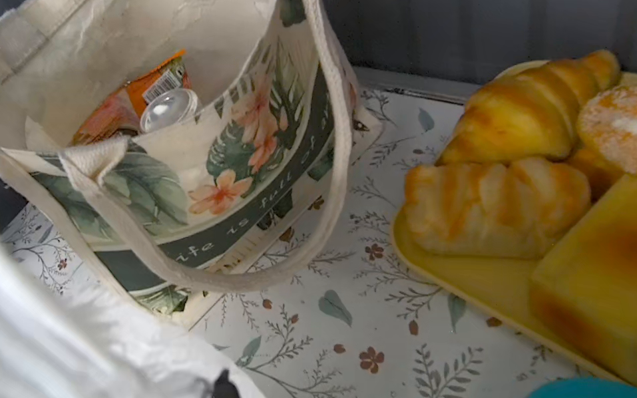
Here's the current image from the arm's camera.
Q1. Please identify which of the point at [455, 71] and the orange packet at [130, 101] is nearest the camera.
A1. the orange packet at [130, 101]

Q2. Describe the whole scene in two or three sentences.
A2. A cream tote bag with a tropical flower and leaf print stands open on a surface with a white botanical pattern, with a packet and a can inside it. To the right, a yellow tray holds several bread-like items. A blurry white object fills the lower left corner, and part of a teal object shows at the lower right.

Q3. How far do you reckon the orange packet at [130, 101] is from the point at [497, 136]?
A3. 12.0 inches

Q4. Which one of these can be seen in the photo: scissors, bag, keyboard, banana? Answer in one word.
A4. Bag

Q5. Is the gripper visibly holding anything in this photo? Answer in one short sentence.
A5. No held object can be seen in this photo.

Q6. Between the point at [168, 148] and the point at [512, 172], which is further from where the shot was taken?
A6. the point at [512, 172]

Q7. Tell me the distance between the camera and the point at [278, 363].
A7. 14.1 inches

